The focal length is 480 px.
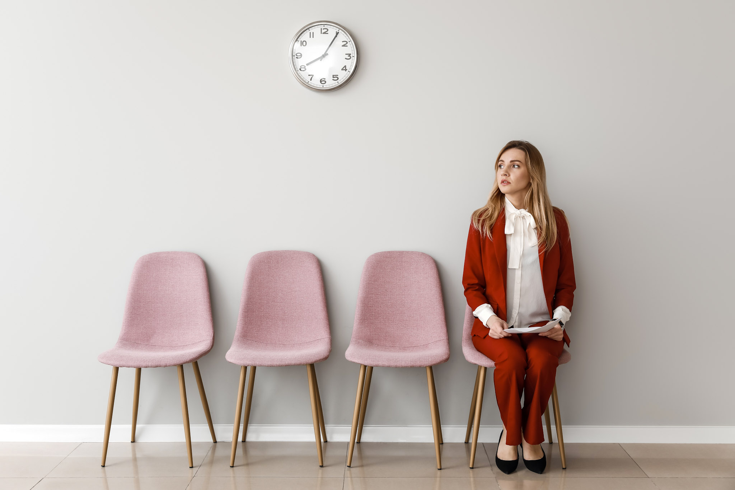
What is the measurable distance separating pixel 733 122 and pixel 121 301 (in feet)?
10.2

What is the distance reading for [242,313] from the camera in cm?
228

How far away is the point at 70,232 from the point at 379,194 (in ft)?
5.07

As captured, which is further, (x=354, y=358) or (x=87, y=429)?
(x=87, y=429)

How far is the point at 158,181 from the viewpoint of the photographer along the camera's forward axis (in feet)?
7.73

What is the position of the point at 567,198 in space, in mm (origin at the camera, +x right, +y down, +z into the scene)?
(970, -227, 2320)

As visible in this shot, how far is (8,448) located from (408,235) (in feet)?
7.21

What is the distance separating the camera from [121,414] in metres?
2.40

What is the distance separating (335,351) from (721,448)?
6.24 ft

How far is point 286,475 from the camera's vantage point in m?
2.02

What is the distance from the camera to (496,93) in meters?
2.28

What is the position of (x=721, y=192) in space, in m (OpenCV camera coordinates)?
(1.69, -0.25, 2.29)

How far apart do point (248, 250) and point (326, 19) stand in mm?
1179

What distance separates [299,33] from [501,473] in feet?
7.12

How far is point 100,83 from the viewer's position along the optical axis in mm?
2330

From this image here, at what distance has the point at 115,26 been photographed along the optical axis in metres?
2.31

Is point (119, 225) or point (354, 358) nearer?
point (354, 358)

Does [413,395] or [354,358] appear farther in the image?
[413,395]

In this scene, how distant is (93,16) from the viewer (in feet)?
7.57

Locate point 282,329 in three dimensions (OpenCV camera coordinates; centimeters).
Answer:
(-41, 41, 231)

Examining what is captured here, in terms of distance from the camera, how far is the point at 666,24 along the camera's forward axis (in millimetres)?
2236
